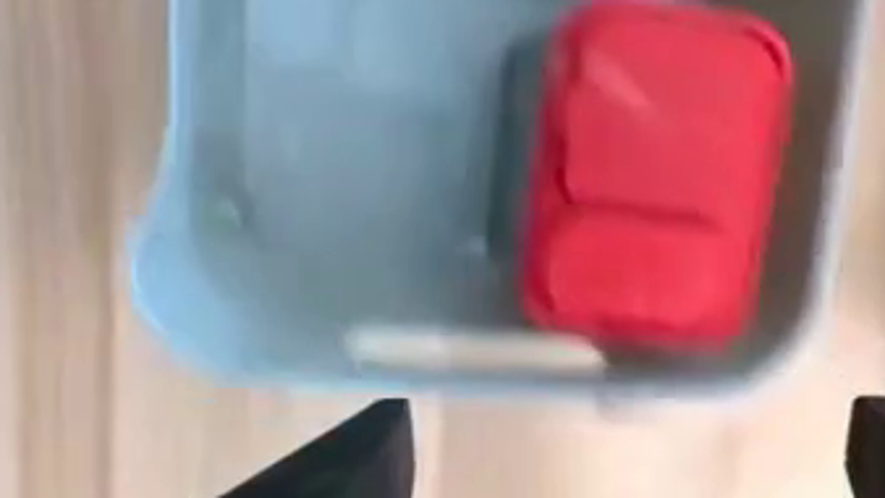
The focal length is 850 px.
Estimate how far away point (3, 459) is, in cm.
24.1
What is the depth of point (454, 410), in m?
0.258
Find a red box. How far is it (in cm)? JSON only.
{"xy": [668, 72], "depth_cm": 16.2}
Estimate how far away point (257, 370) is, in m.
0.164
